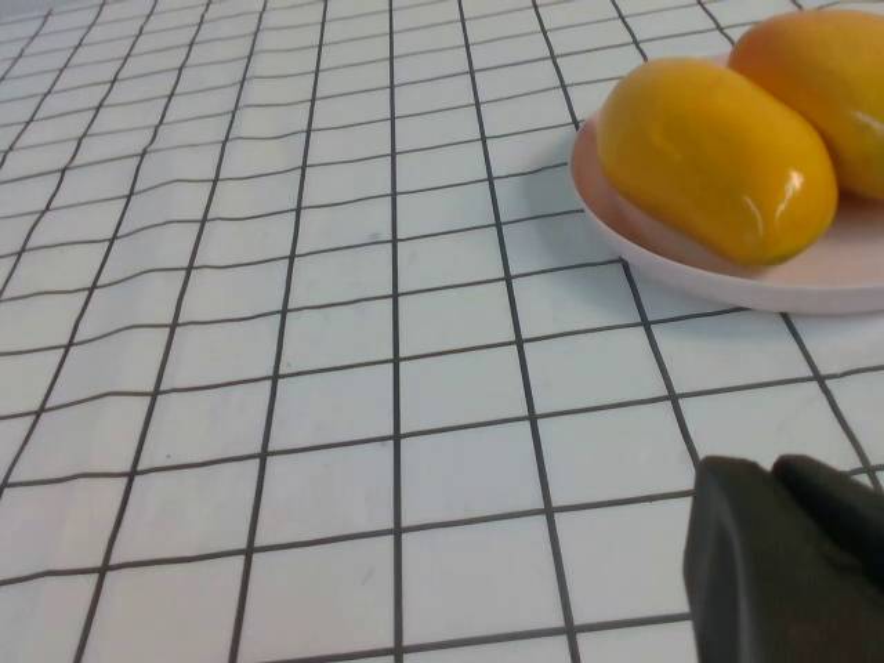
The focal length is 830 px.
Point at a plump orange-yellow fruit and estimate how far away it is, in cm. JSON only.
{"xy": [698, 145], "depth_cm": 30.1}
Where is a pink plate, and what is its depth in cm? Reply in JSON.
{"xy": [836, 279], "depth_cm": 30.9}
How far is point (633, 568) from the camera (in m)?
0.239
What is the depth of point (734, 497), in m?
0.090
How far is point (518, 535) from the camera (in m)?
0.253
